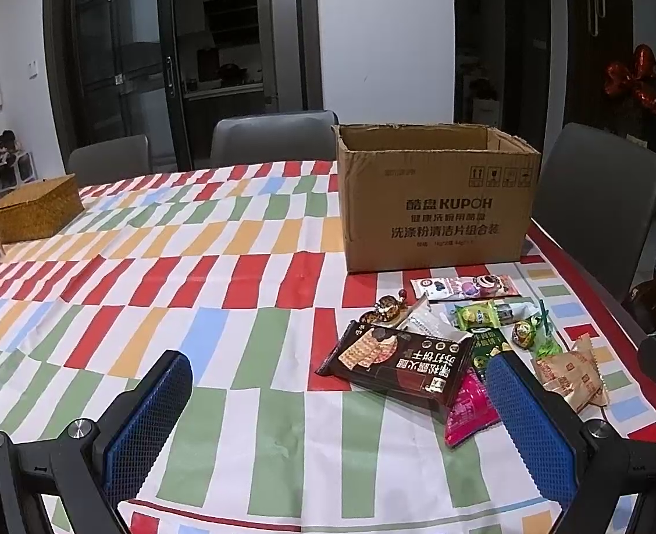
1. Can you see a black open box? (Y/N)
N.
2. Let me know the depth of the point at [444, 313]. Reply in plain English.
Somewhere near 35.9 cm.
3. Locate a pink packet with one point.
[469, 406]
4. How far is the point at [579, 257] to the point at [327, 23]? Reply in plain English.
Somewhere around 130.9 cm.
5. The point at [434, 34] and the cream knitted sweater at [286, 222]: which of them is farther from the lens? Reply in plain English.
I don't see a cream knitted sweater.
6. At which pixel can you see the open cardboard box, and how far away, in cm?
[437, 200], 37.5 cm
7. Is there a dark cracker pack in this image? (Y/N)
Y.
8. Give a pixel on the woven box, and its distance along the optical axis in cm.
[35, 208], 56.9 cm
